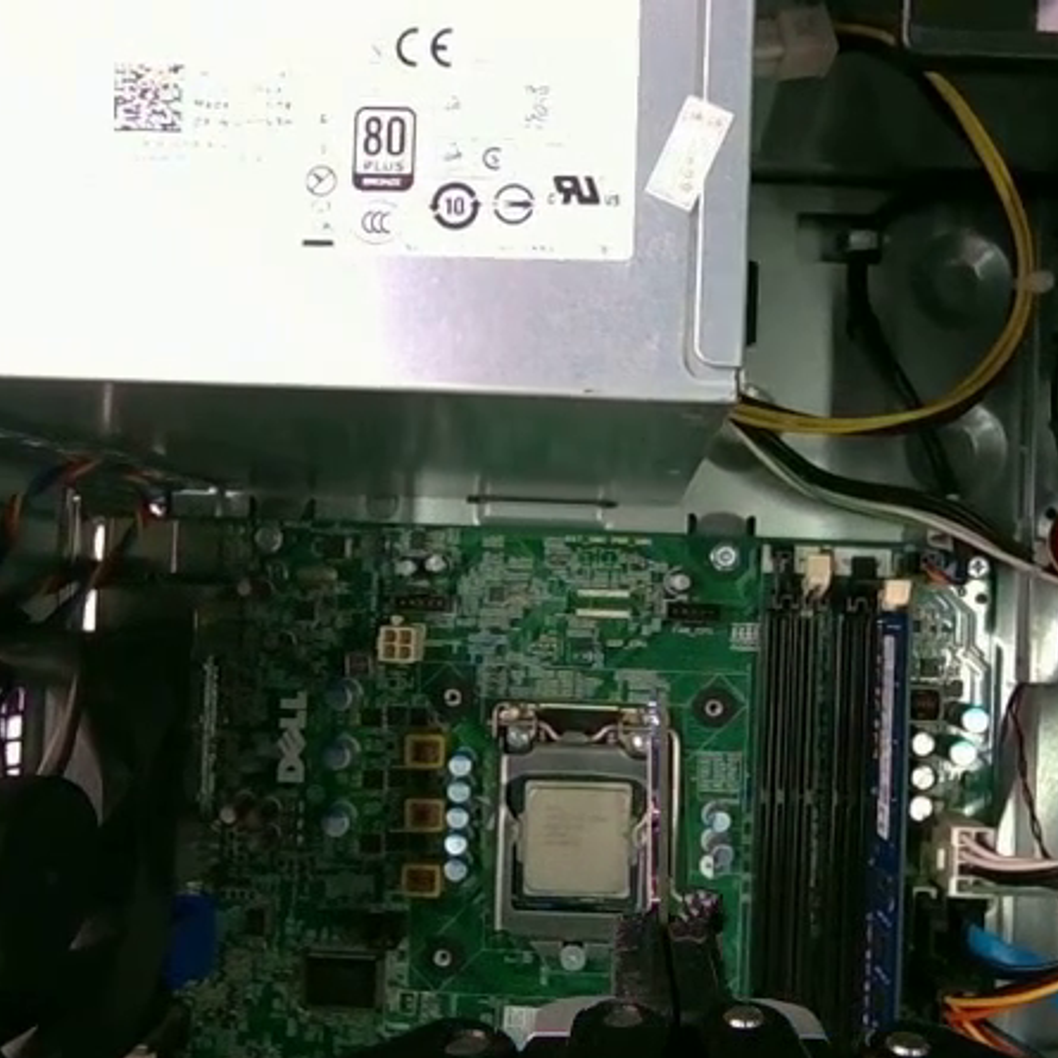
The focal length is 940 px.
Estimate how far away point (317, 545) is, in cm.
27.4
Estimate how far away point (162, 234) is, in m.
0.132
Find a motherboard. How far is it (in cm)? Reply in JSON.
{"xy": [483, 742], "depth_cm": 27.1}
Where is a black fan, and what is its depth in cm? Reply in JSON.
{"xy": [20, 857], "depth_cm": 16.7}
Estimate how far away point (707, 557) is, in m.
0.273
